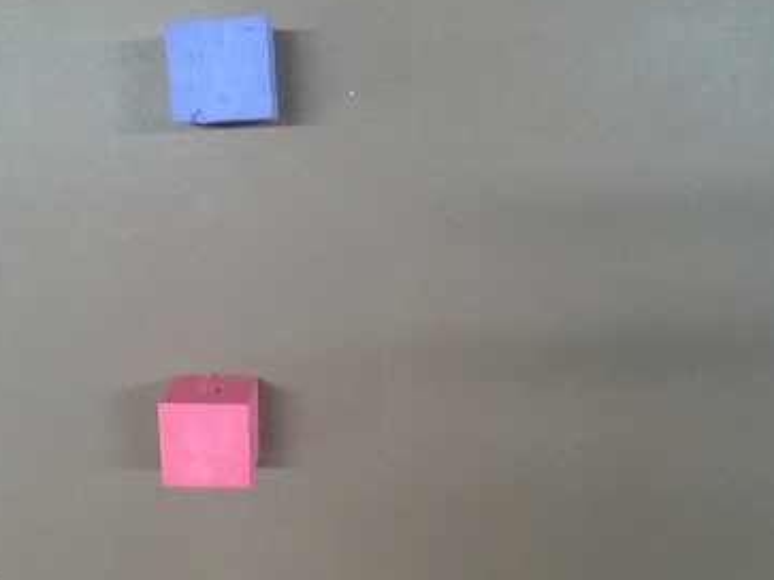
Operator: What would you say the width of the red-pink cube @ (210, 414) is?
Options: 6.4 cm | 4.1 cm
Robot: 6.4 cm
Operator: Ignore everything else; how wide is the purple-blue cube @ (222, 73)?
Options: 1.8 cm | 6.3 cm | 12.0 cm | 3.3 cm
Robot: 6.3 cm
